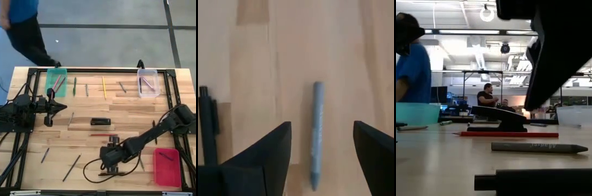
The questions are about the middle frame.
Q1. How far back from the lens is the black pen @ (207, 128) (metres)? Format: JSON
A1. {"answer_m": 0.146}

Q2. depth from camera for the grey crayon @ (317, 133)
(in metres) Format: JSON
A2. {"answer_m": 0.142}

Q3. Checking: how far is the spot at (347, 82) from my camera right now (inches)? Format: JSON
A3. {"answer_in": 5.6}

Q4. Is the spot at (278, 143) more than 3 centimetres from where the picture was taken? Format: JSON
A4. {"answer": true}

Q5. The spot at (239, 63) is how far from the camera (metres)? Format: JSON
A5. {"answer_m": 0.152}

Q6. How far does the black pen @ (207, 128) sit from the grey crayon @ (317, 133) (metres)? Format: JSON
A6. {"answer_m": 0.089}

